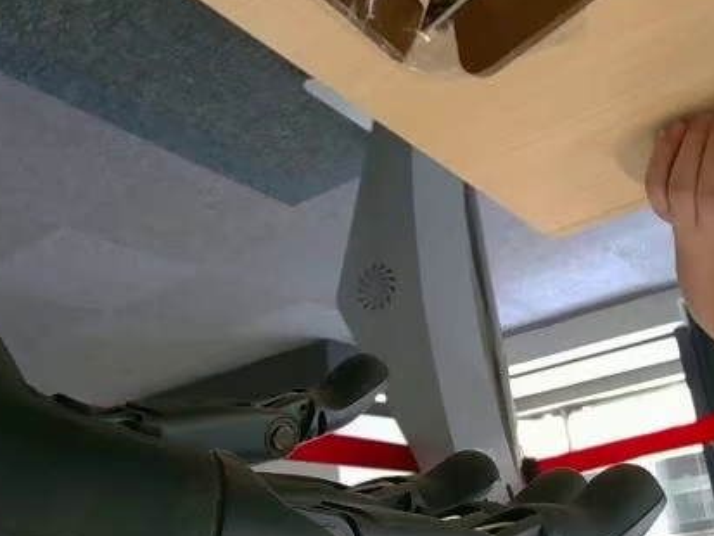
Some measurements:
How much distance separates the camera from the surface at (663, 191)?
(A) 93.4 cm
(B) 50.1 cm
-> B
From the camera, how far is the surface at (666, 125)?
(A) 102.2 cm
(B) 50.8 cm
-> B
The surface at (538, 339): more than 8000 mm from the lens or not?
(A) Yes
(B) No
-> B
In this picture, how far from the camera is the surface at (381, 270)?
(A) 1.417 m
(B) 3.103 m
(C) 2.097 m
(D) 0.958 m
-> A
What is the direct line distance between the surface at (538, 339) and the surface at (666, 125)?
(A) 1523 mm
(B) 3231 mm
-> B
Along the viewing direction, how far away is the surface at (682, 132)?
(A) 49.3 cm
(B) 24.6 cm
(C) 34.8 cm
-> A
